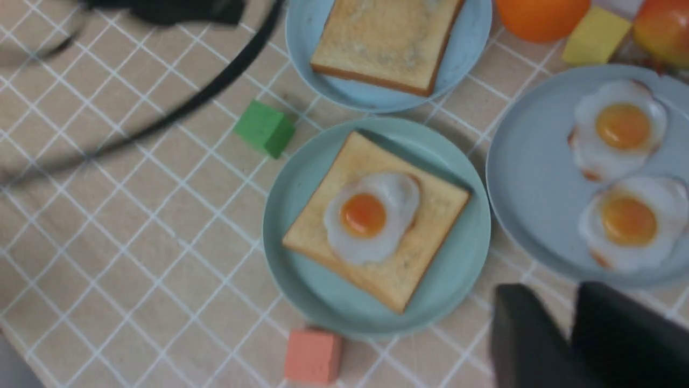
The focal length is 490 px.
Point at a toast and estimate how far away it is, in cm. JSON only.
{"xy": [388, 279], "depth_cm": 38.5}
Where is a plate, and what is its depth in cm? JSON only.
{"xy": [338, 307], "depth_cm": 40.1}
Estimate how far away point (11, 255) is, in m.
0.465
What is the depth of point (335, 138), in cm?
43.1
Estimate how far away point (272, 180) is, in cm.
44.4
